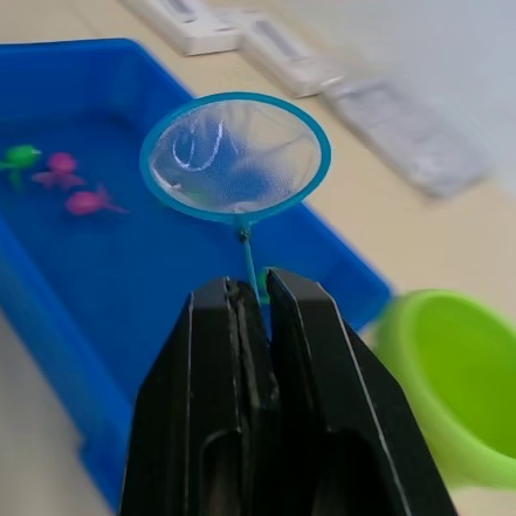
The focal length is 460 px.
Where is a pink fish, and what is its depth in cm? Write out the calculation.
Location: (61, 164)
Endpoints: (32, 178), (76, 167)
Size in the image = sqrt((76 - 32)^2 + (178 - 167)^2) = 45 px
Actual size ≈ 3.2 cm
Depth = focal length * actual size / size in the image = 460 * 3.2 / 45 = 32.7 cm
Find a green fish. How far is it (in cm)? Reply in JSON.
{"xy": [22, 157], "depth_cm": 31.8}
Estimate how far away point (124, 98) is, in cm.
37.4
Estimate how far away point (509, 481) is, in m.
0.205
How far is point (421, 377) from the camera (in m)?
0.222
